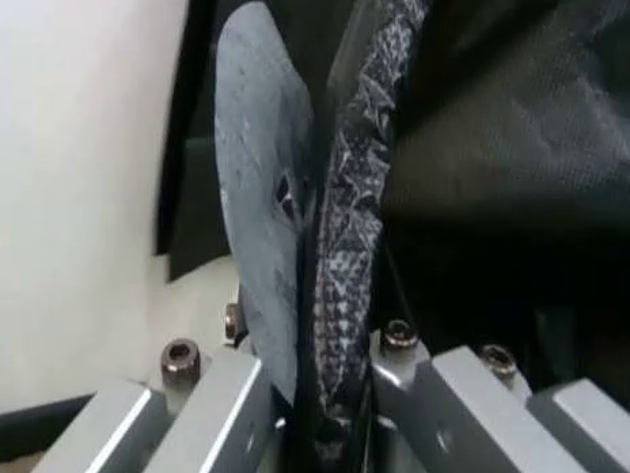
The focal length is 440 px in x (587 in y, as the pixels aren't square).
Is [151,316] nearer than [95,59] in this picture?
No

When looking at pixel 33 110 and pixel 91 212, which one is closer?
pixel 33 110

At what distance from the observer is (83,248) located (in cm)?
38.8

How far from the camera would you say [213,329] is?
54.7cm

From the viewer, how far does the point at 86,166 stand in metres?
0.35

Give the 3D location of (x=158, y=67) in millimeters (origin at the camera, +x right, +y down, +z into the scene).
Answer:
(-130, -105, 351)

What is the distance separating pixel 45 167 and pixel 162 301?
183 mm

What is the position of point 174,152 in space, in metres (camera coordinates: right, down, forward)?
(-0.130, -0.058, 0.394)

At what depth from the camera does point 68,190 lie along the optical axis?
0.35m

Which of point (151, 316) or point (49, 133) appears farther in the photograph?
point (151, 316)

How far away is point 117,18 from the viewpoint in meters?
0.31

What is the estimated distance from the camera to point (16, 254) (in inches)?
13.77

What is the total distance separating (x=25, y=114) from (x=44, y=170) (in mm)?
39

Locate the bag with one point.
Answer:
(516, 101)

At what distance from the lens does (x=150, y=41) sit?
33.7 cm

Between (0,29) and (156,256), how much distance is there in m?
0.22

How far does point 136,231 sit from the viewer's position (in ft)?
1.36
